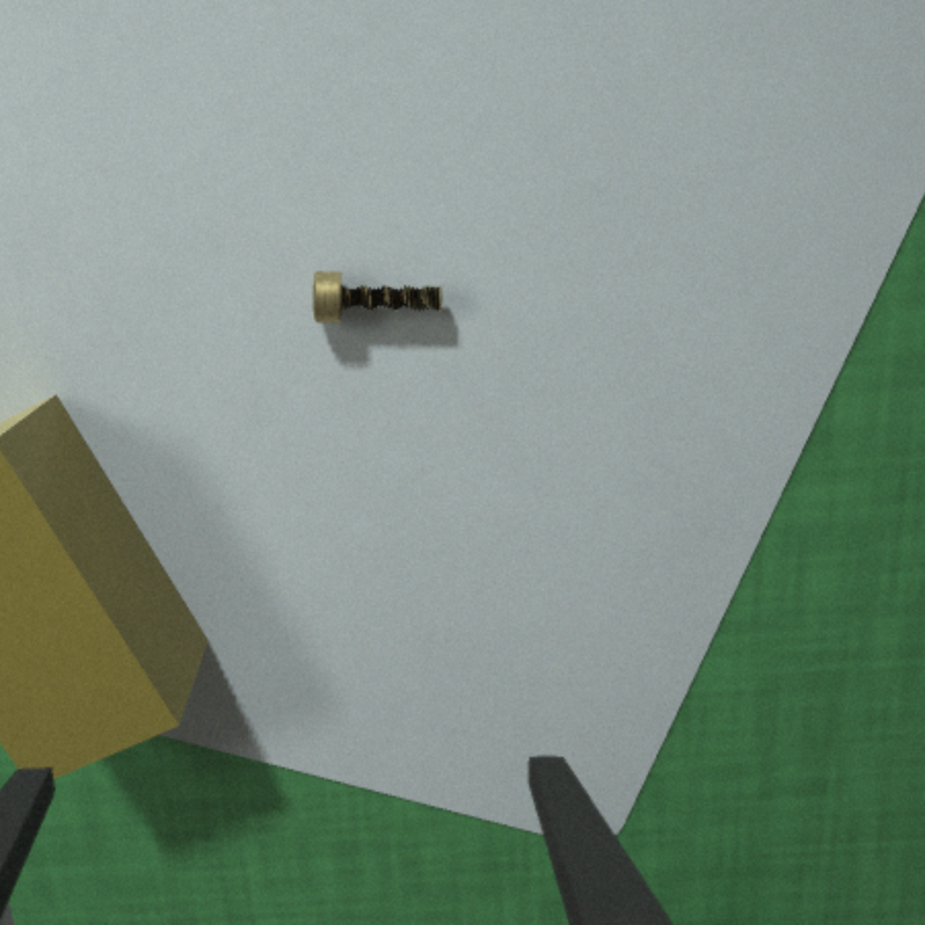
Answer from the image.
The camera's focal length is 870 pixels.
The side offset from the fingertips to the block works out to 0.08 meters to the left.
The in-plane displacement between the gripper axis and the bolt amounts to 0.02 meters to the right and 0.05 meters up.
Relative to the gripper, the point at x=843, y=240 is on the right.
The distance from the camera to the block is 0.25 meters.
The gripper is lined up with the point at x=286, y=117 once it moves 0.01 meters to the left and 0.10 meters up.
